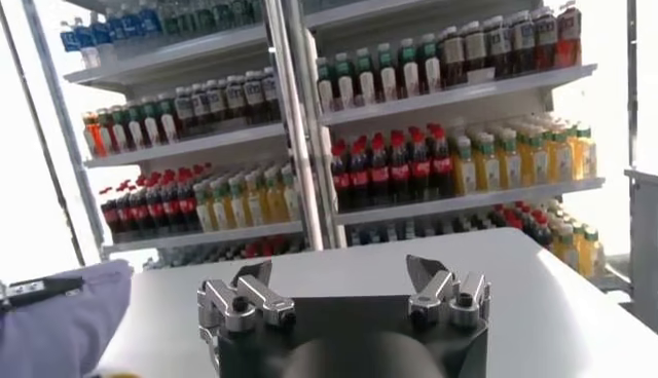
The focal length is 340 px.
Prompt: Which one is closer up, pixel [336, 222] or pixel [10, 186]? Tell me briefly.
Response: Pixel [336, 222].

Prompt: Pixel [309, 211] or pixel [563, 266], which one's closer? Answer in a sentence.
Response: It looks like pixel [563, 266] is nearer.

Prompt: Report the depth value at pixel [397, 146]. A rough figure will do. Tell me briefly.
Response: Maybe 1.2 m.

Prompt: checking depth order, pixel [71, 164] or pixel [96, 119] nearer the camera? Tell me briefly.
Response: Looks like pixel [96, 119].

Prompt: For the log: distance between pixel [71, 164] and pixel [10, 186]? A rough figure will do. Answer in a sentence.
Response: It comes to 0.5 m.

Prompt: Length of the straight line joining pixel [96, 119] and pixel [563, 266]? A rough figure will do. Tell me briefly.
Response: Straight line: 1.6 m.

